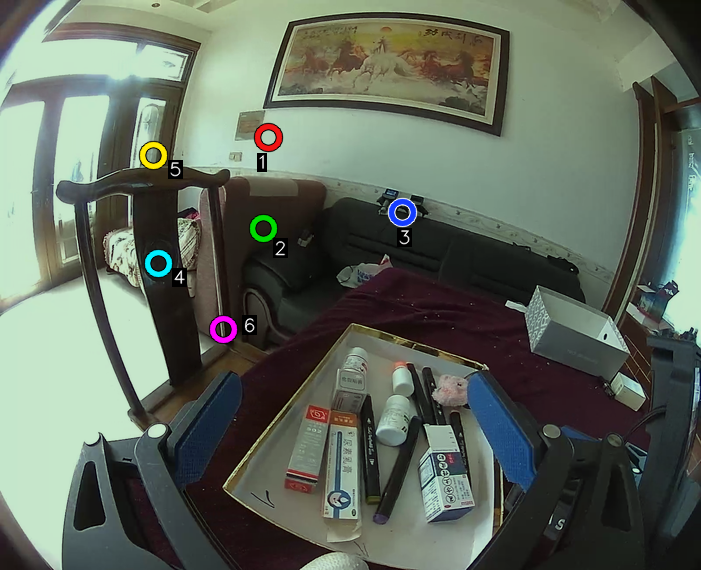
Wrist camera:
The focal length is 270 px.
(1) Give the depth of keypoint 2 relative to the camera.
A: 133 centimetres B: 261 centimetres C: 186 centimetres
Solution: A
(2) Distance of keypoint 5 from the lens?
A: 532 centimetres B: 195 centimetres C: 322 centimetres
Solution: B
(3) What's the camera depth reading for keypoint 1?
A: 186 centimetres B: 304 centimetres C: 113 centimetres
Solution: A
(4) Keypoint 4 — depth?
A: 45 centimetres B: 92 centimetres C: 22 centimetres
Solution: A
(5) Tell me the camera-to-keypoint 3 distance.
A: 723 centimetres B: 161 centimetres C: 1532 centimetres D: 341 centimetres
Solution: B
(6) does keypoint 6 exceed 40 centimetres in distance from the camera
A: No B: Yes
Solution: B
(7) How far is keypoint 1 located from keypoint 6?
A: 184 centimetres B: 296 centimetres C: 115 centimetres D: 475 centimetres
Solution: A
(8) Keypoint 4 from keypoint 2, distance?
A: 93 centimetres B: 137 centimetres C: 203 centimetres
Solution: A
